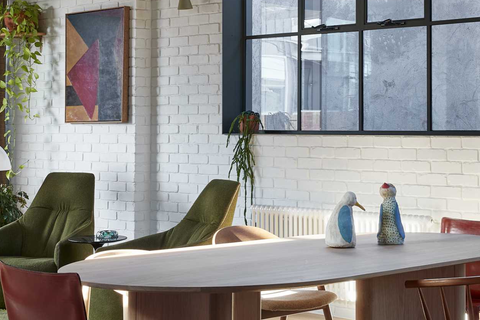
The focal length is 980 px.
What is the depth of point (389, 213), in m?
4.23
